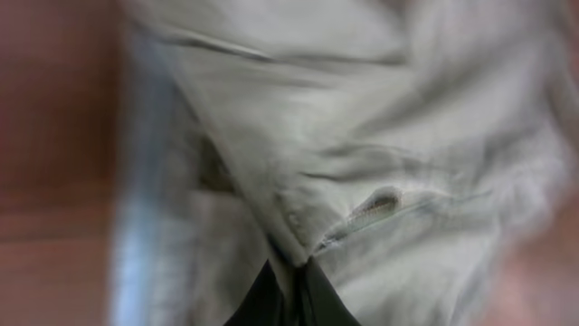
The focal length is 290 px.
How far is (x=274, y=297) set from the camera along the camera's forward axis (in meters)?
0.07
